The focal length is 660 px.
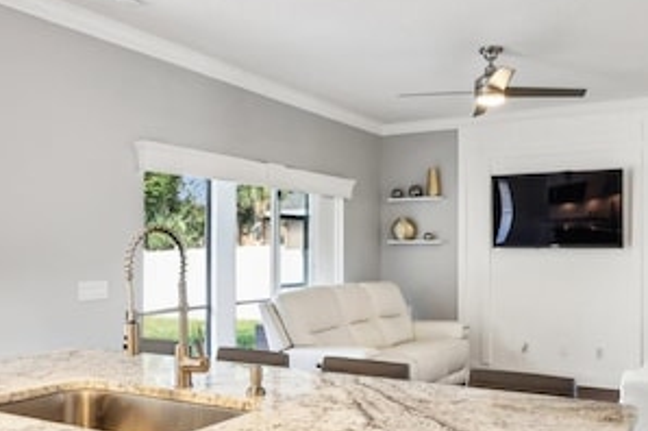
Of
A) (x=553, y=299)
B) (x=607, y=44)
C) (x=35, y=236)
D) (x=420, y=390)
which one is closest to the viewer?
(x=420, y=390)

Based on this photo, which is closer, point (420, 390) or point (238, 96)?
point (420, 390)

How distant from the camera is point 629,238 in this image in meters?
5.93

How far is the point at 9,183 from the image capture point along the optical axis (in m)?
3.60

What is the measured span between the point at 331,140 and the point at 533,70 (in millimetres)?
2126

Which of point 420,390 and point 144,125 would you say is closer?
point 420,390

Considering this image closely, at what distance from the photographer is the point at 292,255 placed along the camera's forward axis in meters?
6.18

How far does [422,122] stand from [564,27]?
2989mm

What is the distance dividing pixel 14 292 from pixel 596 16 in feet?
11.8

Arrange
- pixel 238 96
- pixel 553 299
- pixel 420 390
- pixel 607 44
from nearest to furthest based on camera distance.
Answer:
pixel 420 390, pixel 607 44, pixel 238 96, pixel 553 299

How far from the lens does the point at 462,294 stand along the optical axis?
6.73 meters

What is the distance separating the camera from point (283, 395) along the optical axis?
72.2 inches

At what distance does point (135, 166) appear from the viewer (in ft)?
14.2

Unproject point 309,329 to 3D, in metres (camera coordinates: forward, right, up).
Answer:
(4.95, -0.10, -0.87)

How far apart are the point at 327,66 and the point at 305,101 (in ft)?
3.13

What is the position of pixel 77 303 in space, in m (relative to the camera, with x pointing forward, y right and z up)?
(3.91, -1.42, -0.52)

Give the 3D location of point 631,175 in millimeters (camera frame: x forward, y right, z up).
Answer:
(5934, 2839, 367)

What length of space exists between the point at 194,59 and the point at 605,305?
13.9ft

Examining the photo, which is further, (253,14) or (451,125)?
(451,125)

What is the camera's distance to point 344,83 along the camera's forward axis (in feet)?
18.2

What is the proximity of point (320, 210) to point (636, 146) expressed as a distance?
3.00 m

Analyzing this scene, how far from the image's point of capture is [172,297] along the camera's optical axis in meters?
4.75

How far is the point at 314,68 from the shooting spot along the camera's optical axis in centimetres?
511
